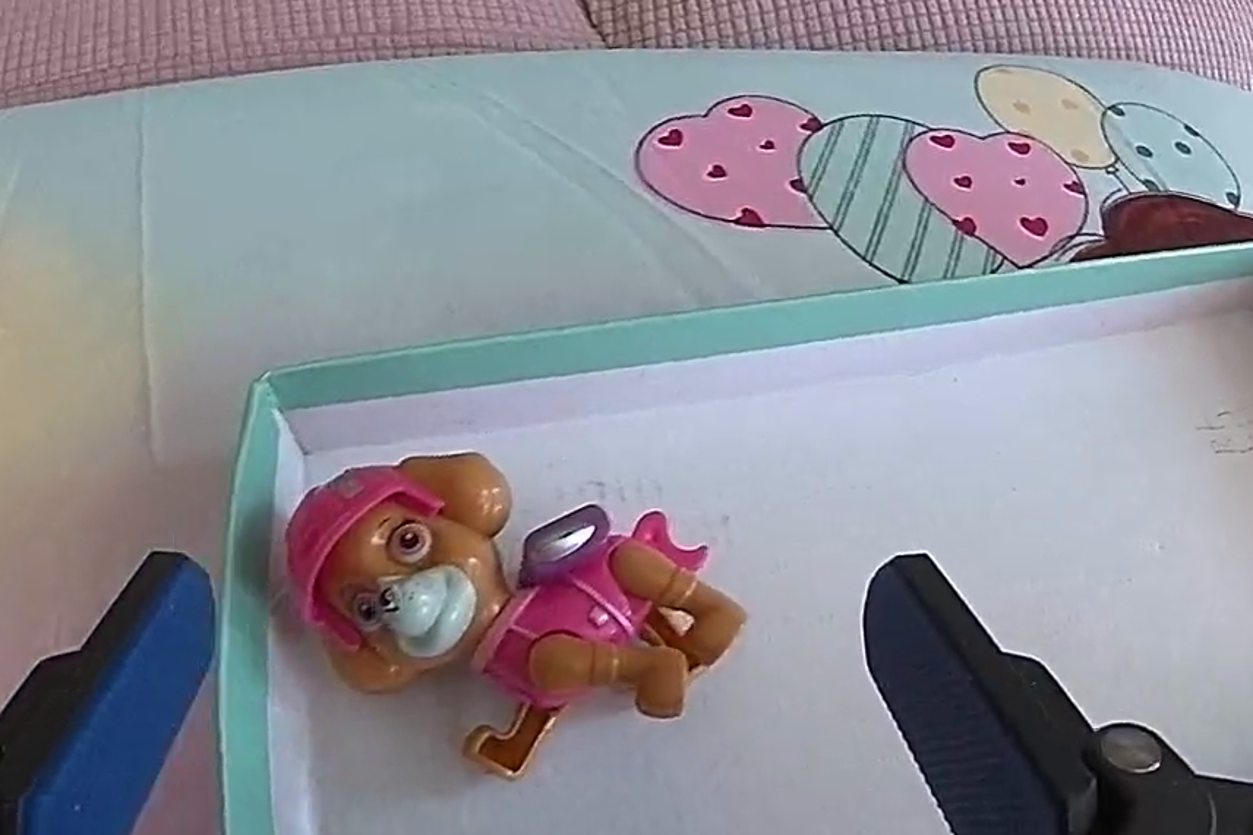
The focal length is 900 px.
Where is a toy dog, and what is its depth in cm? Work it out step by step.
Pixel: (394, 558)
Endpoints: (323, 485), (681, 710)
Apparent size = √((681 - 323)² + (710 - 485)²) = 423 px
Physical size ≈ 7.4 cm
Distance = focal length · physical size / apparent size = 900 · 7.4 / 423 = 15.7 cm
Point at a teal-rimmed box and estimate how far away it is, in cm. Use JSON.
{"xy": [956, 301], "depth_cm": 19.3}
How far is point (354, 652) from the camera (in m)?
0.157
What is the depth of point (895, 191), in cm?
25.0
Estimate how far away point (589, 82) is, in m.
0.289
